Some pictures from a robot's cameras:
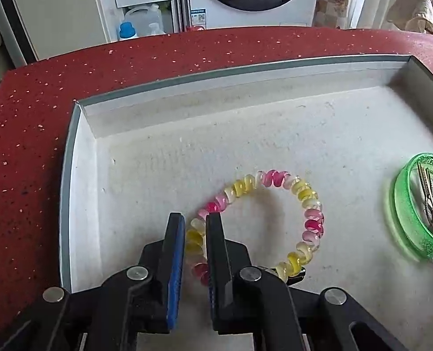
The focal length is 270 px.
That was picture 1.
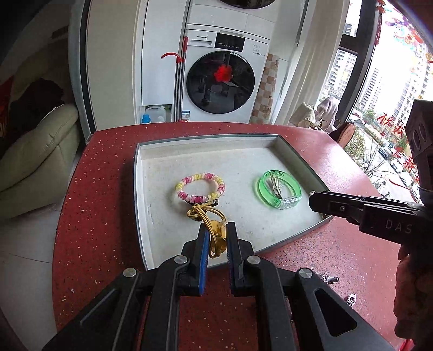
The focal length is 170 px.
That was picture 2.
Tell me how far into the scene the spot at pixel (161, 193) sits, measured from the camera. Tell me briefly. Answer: Roughly 9.0 inches from the viewpoint.
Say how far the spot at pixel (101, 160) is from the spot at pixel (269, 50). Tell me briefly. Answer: approx 55.9 inches
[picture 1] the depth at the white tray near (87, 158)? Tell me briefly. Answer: Somewhere near 6.0 inches.
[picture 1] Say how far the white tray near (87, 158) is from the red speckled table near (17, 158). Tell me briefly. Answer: About 3.2 inches.
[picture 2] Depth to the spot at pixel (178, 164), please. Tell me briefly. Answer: The depth is 10.7 inches.
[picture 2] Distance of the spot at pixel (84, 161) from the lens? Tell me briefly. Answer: Estimated at 9.8 inches.
